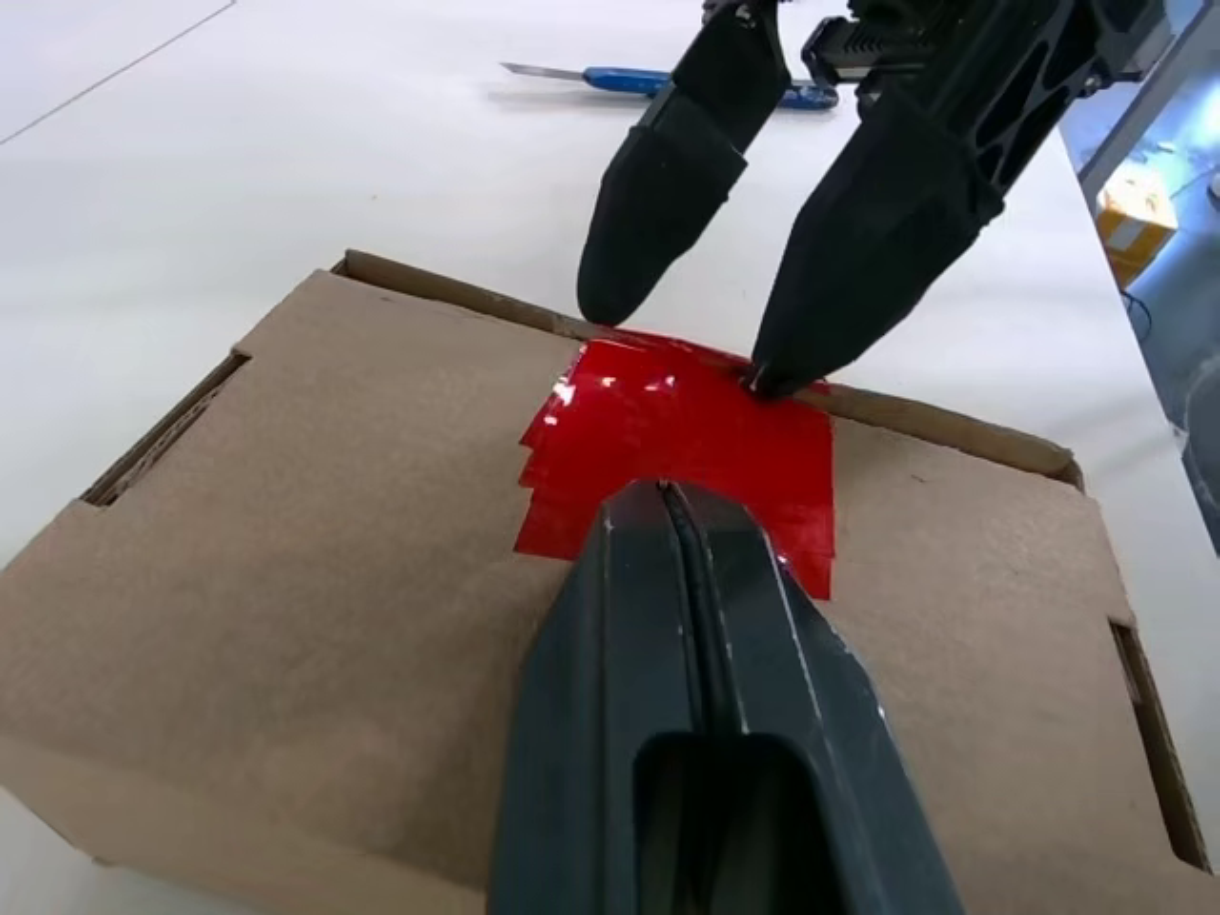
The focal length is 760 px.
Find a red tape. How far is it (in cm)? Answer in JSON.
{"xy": [645, 408], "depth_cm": 12.8}
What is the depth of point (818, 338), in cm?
12.7
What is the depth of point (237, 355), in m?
0.124
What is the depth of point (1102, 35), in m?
0.116
